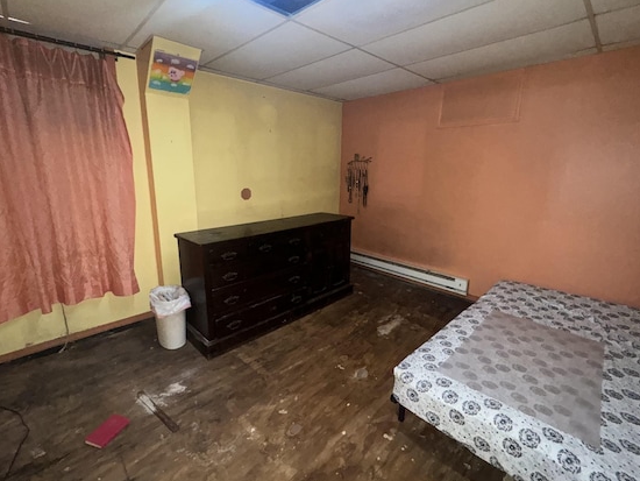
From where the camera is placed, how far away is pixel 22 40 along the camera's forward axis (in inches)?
66.1

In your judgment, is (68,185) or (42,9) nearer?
(42,9)

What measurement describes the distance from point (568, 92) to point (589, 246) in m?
1.31

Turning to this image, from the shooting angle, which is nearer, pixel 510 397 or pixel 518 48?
pixel 510 397

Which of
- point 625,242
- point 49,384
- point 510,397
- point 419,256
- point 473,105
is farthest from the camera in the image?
point 419,256

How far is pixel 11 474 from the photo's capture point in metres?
1.36

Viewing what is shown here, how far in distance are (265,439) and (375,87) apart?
3403 mm

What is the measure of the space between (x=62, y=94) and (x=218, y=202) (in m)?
1.40

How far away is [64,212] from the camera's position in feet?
6.51

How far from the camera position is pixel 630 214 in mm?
2251

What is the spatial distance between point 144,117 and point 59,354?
2016 millimetres

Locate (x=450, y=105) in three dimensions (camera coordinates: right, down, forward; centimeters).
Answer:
(140, -146, 299)

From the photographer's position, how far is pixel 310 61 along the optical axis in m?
2.32

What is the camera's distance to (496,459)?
1.30 metres

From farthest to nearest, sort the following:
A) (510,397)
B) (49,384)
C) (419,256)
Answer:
(419,256) > (49,384) > (510,397)

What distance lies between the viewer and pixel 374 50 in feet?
6.93

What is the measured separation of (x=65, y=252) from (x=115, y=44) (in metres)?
1.59

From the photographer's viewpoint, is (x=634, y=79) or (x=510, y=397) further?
(x=634, y=79)

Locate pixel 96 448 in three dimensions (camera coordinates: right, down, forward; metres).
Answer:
(-1.19, 1.10, 1.50)

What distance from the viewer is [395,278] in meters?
3.79

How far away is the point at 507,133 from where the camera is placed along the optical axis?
8.88 feet

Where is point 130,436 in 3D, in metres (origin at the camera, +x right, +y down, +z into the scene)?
(-1.06, 1.08, 1.58)

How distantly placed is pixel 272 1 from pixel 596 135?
2.66m
